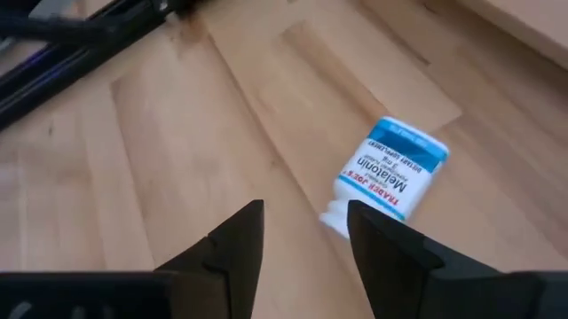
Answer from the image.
How far does the blue-label bottle at (390, 168) sit from the gripper fingertips?
approx 88 mm
